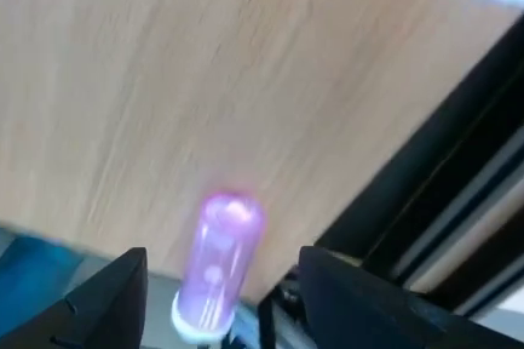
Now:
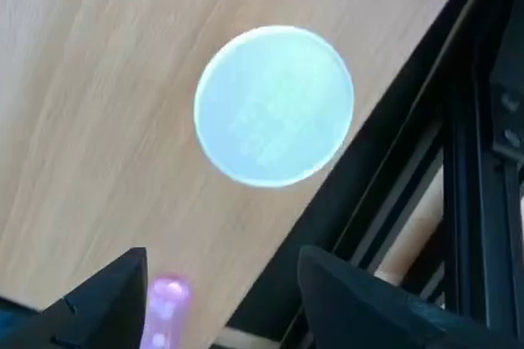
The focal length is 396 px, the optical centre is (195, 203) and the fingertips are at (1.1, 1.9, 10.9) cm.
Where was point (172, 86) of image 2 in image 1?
out of view
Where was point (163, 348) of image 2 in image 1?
[221, 283]
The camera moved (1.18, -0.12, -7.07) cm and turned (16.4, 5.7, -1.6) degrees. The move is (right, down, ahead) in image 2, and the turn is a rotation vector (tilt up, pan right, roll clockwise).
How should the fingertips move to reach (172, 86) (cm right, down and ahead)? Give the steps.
Match in image 1: out of view, so can't triangulate
Depth ≈ 17.7 cm
Right of the camera = (x - centre x) * depth / focal length = (172 - 195) * 17.7 / 396 = -1.0 cm
Down from the camera = (y - centre y) * depth / focal length = (86 - 203) * 17.7 / 396 = -5.2 cm
Offset = (right, down, depth) - fingertips = (-1.0, -5.2, 17.7) - (1.1, 1.9, 10.9) = (-2.1, -7.1, 6.8) cm
Between the fingers? no
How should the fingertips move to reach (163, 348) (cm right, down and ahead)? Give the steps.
Match in image 1: (221, 283)
Lens distortion: small
Without the rotation = (221, 283) rotated by (-16.4, -5.7, 1.6) degrees = (178, 412)
Disparity in y = 412 - 348 = 64 px
Pixels from centre = 412 - 203 = 209 px
Depth = (focal length * move down - pixels from centre * move ahead) / disparity = (396 * (-0.12) - 209 * (-7.07)) / 64 = (-47.52 - (-1477.63)) / 64 = 1430.11 / 64 = 22.3 cm
Right of the camera = (x - centre x) * depth / focal length = (163 - 195) * 22.3 / 396 = -1.8 cm
Down from the camera = (y - centre y) * depth / focal length = (348 - 203) * 22.3 / 396 = 8.2 cm
Offset = (right, down, depth) - fingertips = (-1.8, 8.2, 22.3) - (1.1, 1.9, 10.9) = (-2.9, 6.3, 11.4) cm
Between the fingers? no
